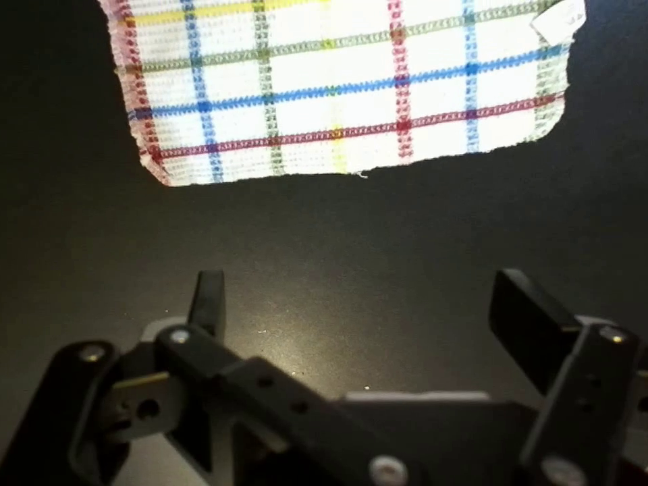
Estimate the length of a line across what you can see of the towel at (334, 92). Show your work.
Actual size ≈ 28.5 cm
Edge pixels: (123, 92), (563, 92)
Apparent size = 563 − 123 = 440 px
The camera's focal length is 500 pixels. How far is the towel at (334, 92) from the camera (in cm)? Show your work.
Distance = focal length × actual size ÷ apparent size = 500 × 28.5 ÷ 440 = 32.4 cm
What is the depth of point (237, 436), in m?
0.10
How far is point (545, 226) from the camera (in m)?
0.36
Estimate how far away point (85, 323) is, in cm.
42.1
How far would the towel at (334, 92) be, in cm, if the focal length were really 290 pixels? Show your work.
Distance = focal length × actual size ÷ apparent size = 290 × 28.5 ÷ 440 = 18.8 cm
